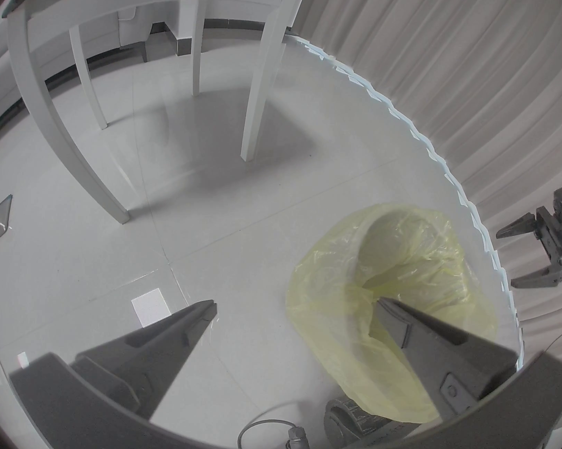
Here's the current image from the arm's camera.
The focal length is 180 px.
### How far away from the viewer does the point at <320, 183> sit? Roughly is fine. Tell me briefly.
Around 49 cm.

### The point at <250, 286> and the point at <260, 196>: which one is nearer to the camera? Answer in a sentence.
That's the point at <250, 286>.

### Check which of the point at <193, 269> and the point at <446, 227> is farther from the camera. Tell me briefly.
the point at <193, 269>

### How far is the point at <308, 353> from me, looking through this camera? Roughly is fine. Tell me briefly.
Close to 32 cm.

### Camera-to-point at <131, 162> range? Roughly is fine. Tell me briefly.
Somewhere near 36 cm.

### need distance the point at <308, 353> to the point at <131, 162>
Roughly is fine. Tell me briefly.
61 cm

